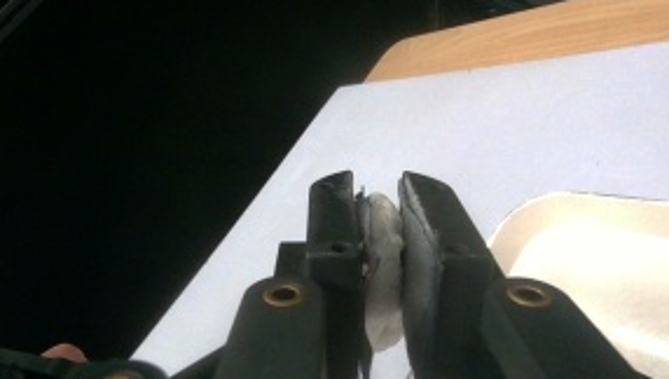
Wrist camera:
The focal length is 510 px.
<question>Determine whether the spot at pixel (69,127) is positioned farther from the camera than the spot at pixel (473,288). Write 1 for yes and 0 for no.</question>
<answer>1</answer>
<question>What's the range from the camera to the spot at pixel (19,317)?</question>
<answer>100.3 cm</answer>
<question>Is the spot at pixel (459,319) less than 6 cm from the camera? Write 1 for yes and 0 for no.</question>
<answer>0</answer>
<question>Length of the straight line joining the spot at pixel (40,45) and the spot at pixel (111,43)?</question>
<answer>13.0 cm</answer>
